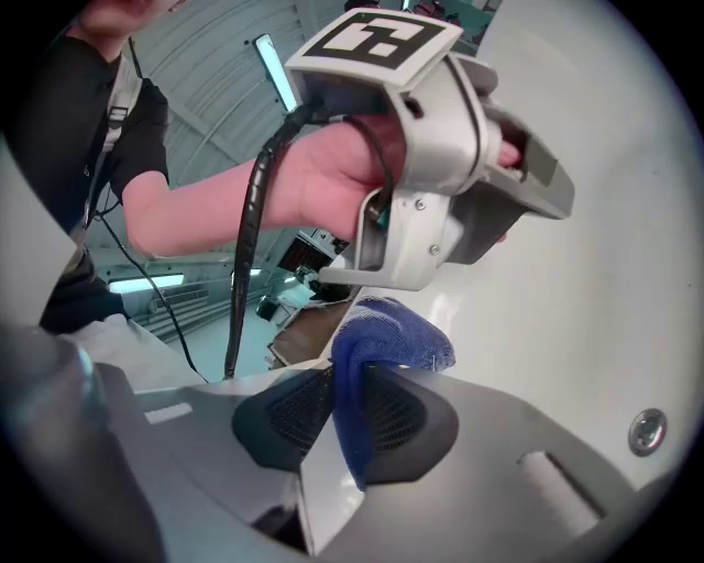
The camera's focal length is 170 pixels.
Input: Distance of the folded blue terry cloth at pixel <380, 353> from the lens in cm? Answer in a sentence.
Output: The depth is 8.1 centimeters.
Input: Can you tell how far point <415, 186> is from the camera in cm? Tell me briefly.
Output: 7.5 centimeters or so.
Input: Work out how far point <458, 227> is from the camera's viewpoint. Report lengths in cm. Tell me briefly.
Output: 9.6 centimeters.
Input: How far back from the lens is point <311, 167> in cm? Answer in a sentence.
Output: Point <311, 167> sits about 9.0 centimeters away.
